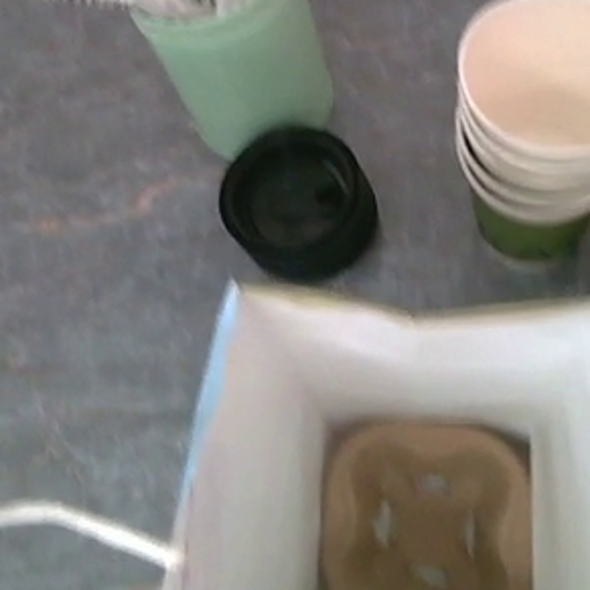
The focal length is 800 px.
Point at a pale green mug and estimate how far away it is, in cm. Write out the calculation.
Pixel: (242, 65)
Endpoints: (179, 94), (315, 26)
Size in the image = √((315 − 179)² + (94 − 26)²) = 152 px
Physical size ≈ 9.7 cm
Depth = focal length × physical size ÷ size in the image = 800 × 9.7 ÷ 152 = 51.1 cm
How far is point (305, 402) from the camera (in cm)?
36.3
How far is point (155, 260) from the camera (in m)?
0.55
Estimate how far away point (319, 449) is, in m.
0.41
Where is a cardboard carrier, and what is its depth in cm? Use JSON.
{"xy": [420, 534], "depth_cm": 42.0}
